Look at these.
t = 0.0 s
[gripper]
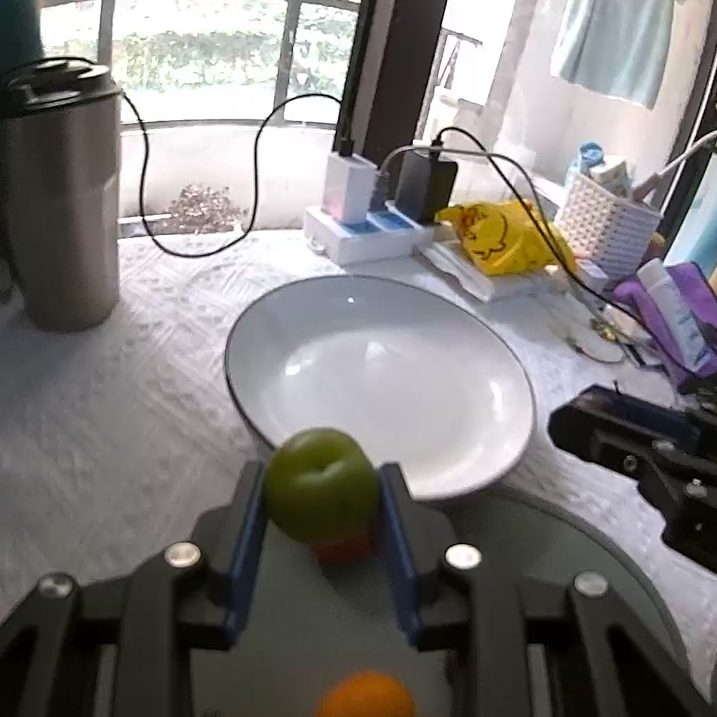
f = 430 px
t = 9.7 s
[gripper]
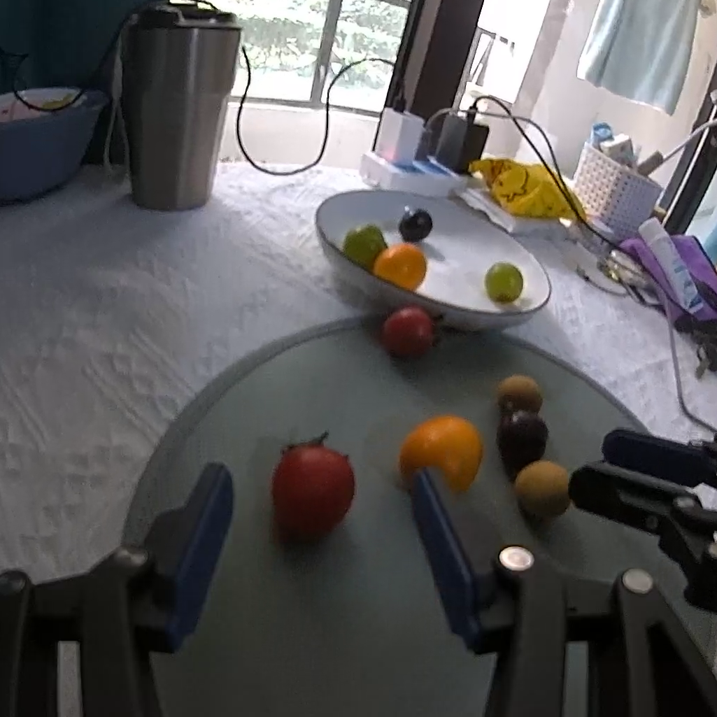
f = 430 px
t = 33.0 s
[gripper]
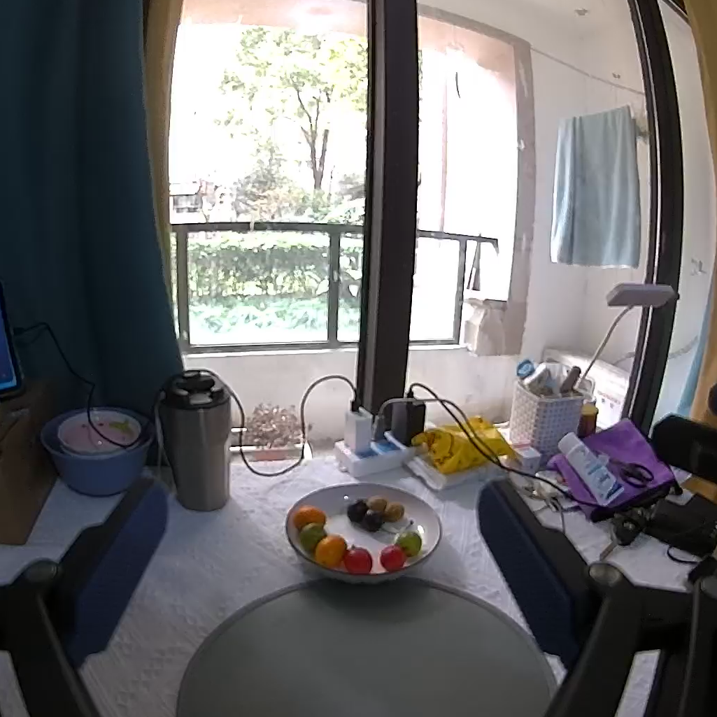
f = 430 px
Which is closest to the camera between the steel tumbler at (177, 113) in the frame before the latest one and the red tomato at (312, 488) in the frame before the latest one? The red tomato
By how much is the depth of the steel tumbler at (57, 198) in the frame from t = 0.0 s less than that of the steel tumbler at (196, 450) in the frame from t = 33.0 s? 29.8 centimeters
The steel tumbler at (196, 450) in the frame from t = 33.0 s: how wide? 7.7 centimeters
